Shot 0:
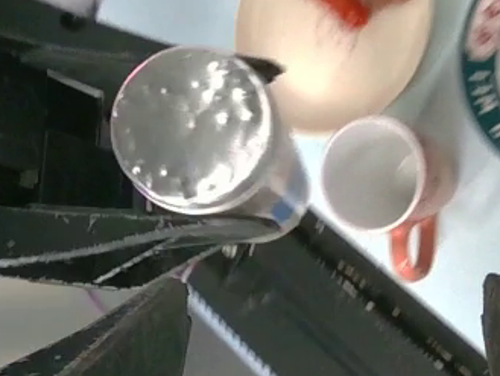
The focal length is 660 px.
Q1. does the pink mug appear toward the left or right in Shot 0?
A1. right

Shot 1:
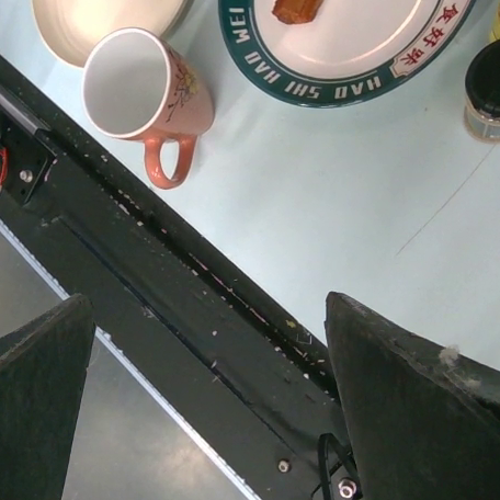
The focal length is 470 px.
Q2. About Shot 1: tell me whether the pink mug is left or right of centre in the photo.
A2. left

